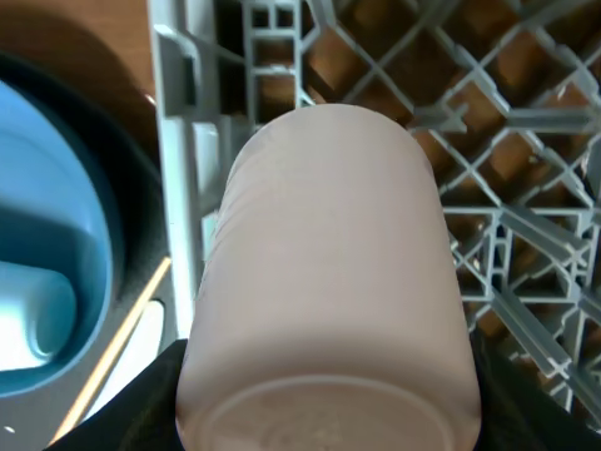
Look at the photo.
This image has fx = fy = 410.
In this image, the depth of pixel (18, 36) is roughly 258 millimeters.
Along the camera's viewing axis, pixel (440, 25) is 215 millimeters out.
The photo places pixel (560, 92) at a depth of 206 millimeters.
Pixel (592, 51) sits 199 millimeters from the camera.
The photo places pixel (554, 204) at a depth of 226 millimeters.
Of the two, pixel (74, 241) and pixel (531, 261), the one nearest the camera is pixel (531, 261).
